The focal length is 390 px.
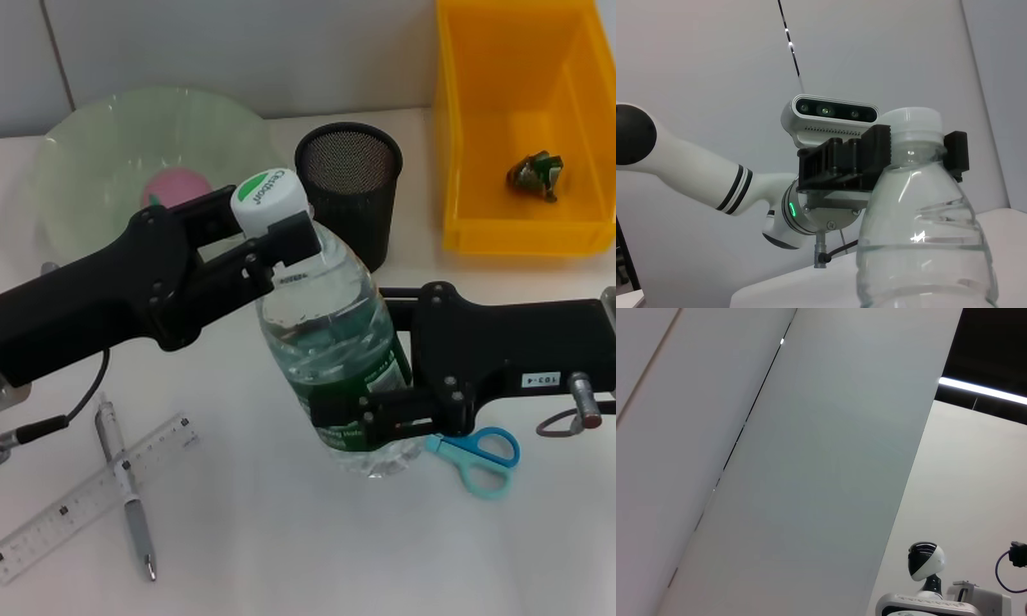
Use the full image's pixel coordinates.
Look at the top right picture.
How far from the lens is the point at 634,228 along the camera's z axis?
2.401ft

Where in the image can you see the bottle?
(924,238)

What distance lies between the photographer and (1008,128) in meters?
0.749

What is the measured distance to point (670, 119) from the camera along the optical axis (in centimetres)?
73.0

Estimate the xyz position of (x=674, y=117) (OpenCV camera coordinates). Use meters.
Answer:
(-0.282, -0.071, 0.731)

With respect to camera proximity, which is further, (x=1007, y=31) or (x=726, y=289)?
(x=726, y=289)

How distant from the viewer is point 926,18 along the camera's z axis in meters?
0.781

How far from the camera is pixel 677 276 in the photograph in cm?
75.5

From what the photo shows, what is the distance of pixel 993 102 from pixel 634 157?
657mm

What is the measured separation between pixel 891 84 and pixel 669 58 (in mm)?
425

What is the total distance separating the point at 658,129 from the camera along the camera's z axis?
1.263ft

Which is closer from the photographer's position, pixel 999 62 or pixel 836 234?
pixel 999 62

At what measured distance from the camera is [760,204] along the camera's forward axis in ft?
2.534

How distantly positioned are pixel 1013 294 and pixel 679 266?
57.9 centimetres

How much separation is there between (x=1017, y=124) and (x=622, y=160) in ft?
2.133

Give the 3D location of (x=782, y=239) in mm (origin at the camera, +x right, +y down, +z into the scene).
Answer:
(-46, 90, 417)

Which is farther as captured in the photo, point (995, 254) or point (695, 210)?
point (695, 210)

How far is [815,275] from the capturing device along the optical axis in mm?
736
